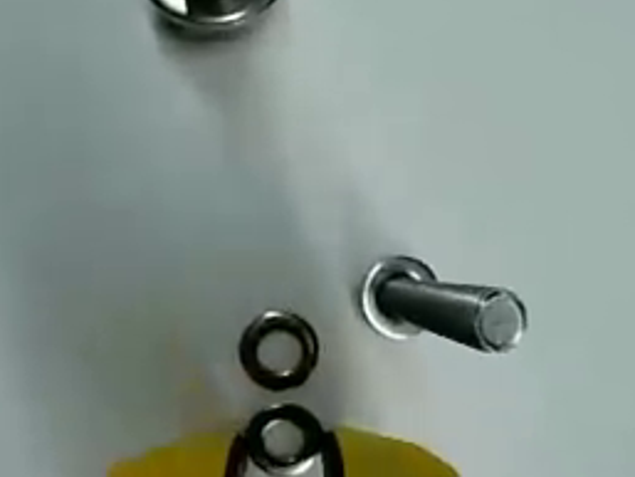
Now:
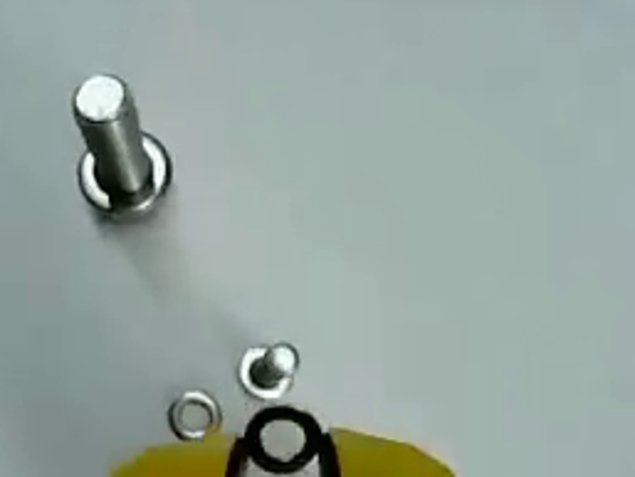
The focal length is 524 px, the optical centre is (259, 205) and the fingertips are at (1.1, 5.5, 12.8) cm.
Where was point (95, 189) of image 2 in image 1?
out of view
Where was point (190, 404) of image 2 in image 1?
[275, 330]
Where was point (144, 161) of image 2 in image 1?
out of view
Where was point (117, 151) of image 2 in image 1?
out of view
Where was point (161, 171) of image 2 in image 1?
out of view
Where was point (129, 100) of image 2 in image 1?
out of view
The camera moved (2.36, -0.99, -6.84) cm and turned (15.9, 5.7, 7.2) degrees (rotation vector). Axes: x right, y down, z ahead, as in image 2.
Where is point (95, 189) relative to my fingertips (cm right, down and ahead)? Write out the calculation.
Same point in image 1: out of view, so can't triangulate
Depth by eye ≈ 19.8 cm
Right of the camera ≈ -6.4 cm
Down from the camera ≈ -0.6 cm
Offset = (right, down, depth) - fingertips = (-6.4, -0.6, 19.8) - (1.1, 5.5, 12.8) = (-7.5, -6.1, 7.0) cm
Between the fingers? no
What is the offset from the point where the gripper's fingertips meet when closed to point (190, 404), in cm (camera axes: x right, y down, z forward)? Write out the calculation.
Same point in image 1: (275, 330)
Lens distortion: too large to triangulate
Depth by eye ≈ 18.2 cm
Right of the camera ≈ -2.5 cm
Down from the camera ≈ 7.4 cm
Offset = (right, down, depth) - fingertips = (-2.5, 7.4, 18.2) - (1.1, 5.5, 12.8) = (-3.6, 1.9, 5.4) cm
Between the fingers? no
